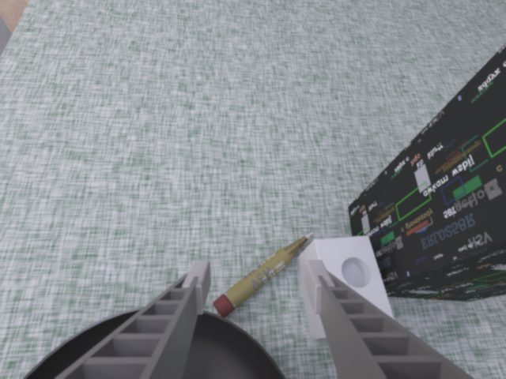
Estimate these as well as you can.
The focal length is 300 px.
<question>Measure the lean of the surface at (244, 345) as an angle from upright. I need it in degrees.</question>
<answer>29</answer>
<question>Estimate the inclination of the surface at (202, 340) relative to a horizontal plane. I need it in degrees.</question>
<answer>41</answer>
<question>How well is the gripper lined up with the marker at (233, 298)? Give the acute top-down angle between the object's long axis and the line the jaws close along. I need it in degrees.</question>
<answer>39</answer>
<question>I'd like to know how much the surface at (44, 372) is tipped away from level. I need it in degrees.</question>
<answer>69</answer>
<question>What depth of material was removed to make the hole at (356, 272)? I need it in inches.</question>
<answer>0.5</answer>
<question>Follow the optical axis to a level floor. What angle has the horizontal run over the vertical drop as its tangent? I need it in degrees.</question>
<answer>30</answer>
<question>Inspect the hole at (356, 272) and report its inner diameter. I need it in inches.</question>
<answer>0.9</answer>
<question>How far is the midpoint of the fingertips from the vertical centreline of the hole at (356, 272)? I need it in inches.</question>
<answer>3.6</answer>
